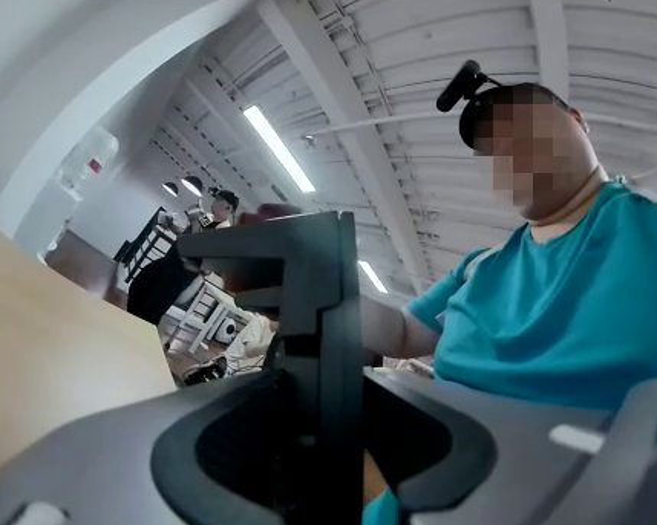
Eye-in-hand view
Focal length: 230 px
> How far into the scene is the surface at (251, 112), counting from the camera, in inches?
About 78.0 inches.
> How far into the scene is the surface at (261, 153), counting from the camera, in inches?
About 139.9 inches.
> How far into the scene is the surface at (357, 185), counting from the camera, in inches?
About 131.3 inches.
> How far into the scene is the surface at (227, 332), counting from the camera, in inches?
About 147.8 inches.
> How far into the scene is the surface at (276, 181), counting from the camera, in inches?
About 160.3 inches.
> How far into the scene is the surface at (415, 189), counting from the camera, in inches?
About 107.6 inches.
